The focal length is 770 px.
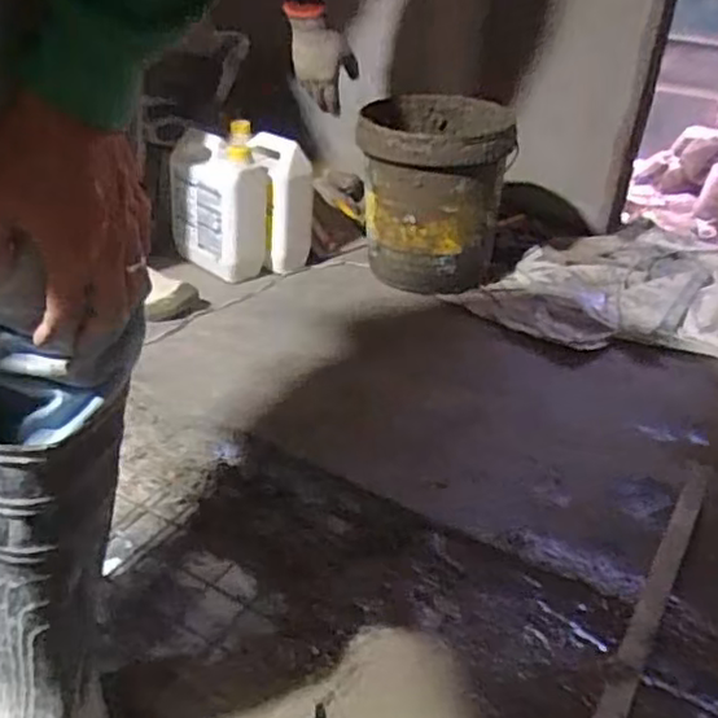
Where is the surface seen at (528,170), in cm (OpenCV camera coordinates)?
(40.0, -44.6, 181.1)

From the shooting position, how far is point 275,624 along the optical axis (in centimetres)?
85.8

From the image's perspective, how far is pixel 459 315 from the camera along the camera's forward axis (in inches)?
60.24

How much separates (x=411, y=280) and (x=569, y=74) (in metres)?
0.650

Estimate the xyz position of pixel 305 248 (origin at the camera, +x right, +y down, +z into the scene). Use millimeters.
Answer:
(-111, -228, 1573)

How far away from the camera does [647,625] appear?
0.794 m

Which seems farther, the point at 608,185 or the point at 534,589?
the point at 608,185

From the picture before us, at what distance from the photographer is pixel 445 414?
1.342 metres

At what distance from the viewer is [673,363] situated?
1.370 m

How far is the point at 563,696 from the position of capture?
2.493ft

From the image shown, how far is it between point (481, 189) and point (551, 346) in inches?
12.94

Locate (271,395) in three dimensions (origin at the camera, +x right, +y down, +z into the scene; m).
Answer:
(-0.151, 0.064, 1.318)

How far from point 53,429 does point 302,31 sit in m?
1.027

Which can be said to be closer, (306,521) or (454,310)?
(306,521)

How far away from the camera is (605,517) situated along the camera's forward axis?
3.464 ft

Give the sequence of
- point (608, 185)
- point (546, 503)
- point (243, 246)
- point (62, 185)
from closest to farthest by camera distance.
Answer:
point (62, 185) < point (546, 503) < point (243, 246) < point (608, 185)

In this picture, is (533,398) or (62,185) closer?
(62,185)

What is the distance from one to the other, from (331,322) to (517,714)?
908 millimetres

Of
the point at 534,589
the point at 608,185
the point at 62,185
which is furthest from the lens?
the point at 608,185

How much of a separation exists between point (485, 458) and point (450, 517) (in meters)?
0.150

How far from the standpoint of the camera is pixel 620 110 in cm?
174.4

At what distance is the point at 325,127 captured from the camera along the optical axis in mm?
1711

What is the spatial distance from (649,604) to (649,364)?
0.649 m
